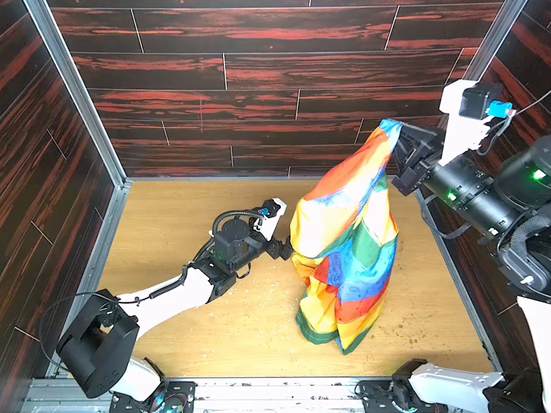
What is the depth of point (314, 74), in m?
0.901
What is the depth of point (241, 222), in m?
0.629
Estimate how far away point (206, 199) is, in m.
1.141
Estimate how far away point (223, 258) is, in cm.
61.8
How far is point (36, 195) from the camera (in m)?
0.799
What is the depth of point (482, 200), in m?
0.362
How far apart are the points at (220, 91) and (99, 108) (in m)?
0.410
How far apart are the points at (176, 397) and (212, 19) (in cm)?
95.1
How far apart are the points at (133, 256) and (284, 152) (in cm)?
65.1
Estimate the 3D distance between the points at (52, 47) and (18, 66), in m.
0.139
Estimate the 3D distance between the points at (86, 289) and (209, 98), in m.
0.720
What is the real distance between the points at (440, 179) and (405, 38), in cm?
64.5
